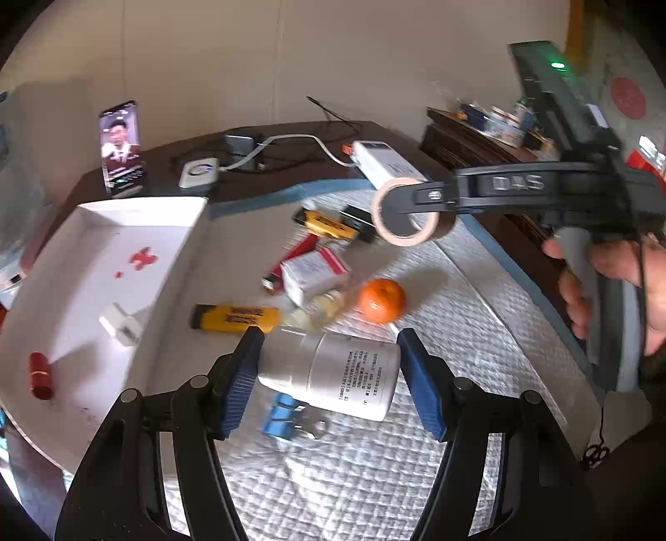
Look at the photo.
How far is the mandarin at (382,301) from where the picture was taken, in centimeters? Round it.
21 cm

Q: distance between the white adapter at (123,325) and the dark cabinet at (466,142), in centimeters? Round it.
89 cm

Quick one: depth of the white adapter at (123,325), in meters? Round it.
0.16 m

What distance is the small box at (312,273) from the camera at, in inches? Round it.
8 in

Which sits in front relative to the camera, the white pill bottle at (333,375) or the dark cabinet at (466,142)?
The white pill bottle

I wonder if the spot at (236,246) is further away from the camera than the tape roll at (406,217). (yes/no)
Yes

